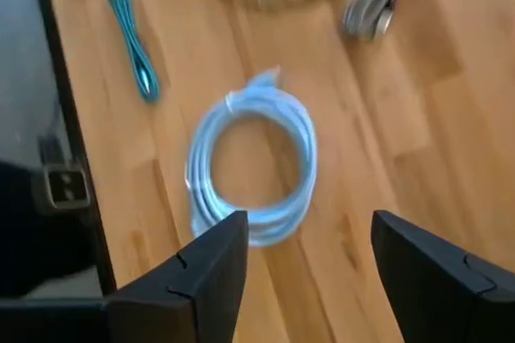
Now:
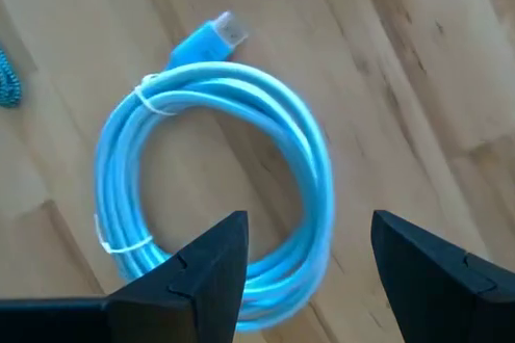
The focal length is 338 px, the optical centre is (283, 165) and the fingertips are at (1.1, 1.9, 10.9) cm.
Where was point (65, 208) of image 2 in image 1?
[163, 165]
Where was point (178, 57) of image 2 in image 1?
[249, 86]
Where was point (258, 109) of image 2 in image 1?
[287, 119]
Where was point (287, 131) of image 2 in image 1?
[299, 133]
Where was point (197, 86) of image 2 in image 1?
[257, 103]
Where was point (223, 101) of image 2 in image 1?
[269, 112]
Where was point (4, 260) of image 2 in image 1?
[117, 192]
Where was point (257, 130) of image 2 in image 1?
[284, 135]
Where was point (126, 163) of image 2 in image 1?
[210, 140]
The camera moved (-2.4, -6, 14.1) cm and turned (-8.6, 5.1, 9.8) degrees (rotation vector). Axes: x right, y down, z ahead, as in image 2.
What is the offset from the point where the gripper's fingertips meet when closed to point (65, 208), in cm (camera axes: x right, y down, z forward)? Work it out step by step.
In image 1: (163, 165)
Lens distortion: small
With the camera's turn undone = (163, 165) rotated by (8.6, -5.1, -9.8) degrees = (124, 137)
Disparity in y = 137 - 208 = -71 px
Pixels from centre = 137 - 165 = -28 px
Depth = (focal length * move down - pixels from centre * move ahead) / disparity = (338 * (-6) - (-28) * 14.1) / (-71) = (-2028 - (-394.8)) / (-71) = -1633.2 / (-71) = 23.0 cm
Right of the camera ≈ -15.0 cm
Down from the camera ≈ 3.0 cm
From the fingertips = (right, down, depth) - fingertips = (-15.0, 3.0, 23.0) - (1.1, 1.9, 10.9) = (-16.1, 1.1, 12.1) cm
Between the fingers? no
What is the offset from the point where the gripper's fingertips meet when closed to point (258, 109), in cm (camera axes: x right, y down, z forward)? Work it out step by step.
In image 1: (287, 119)
Lens distortion: small
With the camera's turn undone = (287, 119) rotated by (8.6, -5.1, -9.8) degrees = (244, 68)
Disparity in y = 68 - 109 = -41 px
Pixels from centre = 68 - 165 = -97 px
Depth = (focal length * move down - pixels from centre * move ahead) / disparity = (338 * (-6) - (-97) * 14.1) / (-41) = (-2028 - (-1367.7)) / (-41) = -660.3 / (-41) = 16.1 cm
Right of the camera = (x - centre x) * depth / focal length = (258 - 283) * 16.1 / 338 = -1.2 cm
Down from the camera = (y - centre y) * depth / focal length = (109 - 165) * 16.1 / 338 = -2.7 cm
From the fingertips = (right, down, depth) - fingertips = (-1.2, -2.7, 16.1) - (1.1, 1.9, 10.9) = (-2.3, -4.6, 5.2) cm
Between the fingers? no
